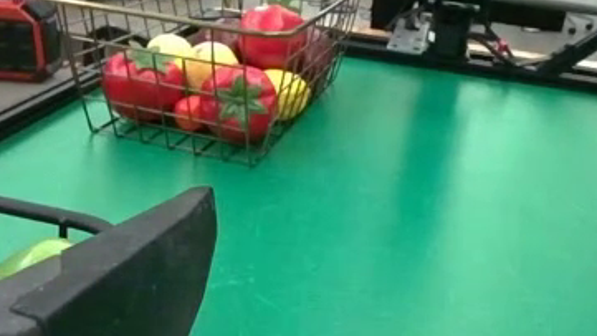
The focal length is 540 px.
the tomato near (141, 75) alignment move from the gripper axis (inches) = 8 left, 3 down
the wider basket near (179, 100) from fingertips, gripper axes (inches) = 7 left, 4 down, 14 forward
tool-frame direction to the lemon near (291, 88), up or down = down
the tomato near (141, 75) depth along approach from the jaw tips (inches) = 14
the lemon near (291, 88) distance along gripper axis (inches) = 16
